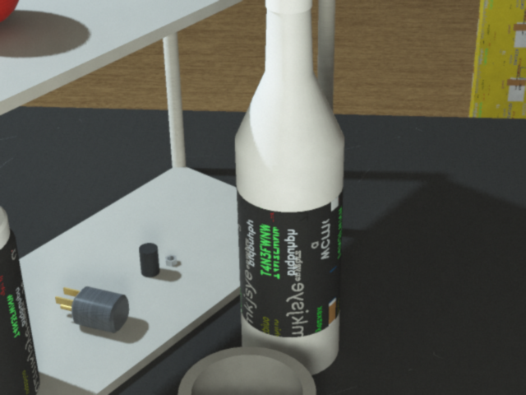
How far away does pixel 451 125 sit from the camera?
112.9 cm

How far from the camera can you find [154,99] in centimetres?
295.8

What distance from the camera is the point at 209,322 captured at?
851 mm

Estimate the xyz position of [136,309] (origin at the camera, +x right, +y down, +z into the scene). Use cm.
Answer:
(-10.4, 9.2, 85.3)

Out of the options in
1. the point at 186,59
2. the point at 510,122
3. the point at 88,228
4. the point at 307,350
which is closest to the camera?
the point at 307,350

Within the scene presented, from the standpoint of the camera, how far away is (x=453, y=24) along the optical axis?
11.096 feet

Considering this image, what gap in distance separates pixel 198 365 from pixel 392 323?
0.187m

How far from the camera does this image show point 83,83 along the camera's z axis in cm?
305.7

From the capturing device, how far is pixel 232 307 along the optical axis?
2.846 ft

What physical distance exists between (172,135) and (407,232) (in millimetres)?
251

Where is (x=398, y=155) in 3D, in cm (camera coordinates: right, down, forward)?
(13.9, -4.3, 107.5)

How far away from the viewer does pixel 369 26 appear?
337.7 cm

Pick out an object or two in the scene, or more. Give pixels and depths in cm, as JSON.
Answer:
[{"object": "charger", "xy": [96, 308], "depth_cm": 81.6}, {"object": "cap", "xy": [149, 260], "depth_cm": 88.1}]

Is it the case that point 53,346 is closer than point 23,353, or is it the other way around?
point 23,353

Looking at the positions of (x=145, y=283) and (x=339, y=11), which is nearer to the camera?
(x=145, y=283)

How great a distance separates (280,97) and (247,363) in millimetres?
195

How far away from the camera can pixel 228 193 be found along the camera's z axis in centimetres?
100.3

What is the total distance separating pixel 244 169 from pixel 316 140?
55 mm
